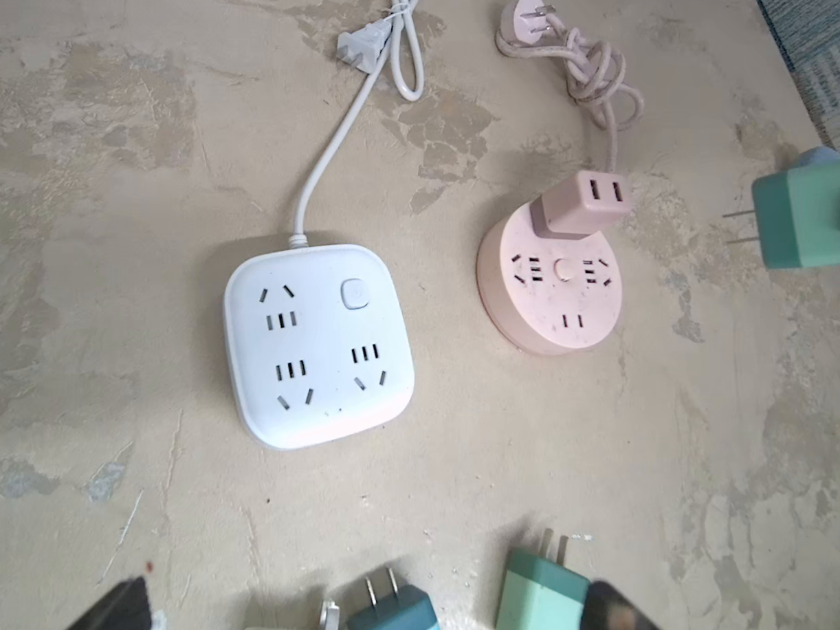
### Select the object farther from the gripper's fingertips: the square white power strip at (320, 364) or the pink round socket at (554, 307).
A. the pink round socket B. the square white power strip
A

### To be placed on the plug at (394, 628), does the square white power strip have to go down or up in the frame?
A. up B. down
B

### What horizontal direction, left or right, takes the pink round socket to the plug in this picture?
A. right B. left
B

